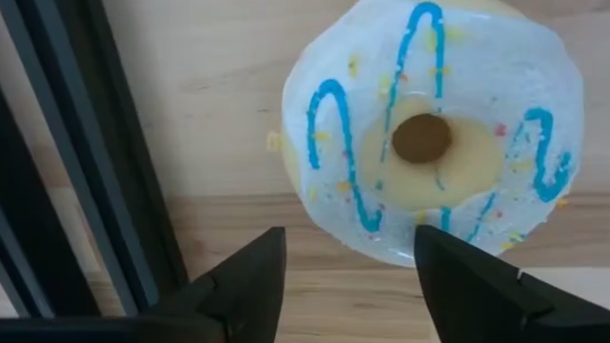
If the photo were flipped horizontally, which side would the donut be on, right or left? left
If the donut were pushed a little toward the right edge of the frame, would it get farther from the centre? yes
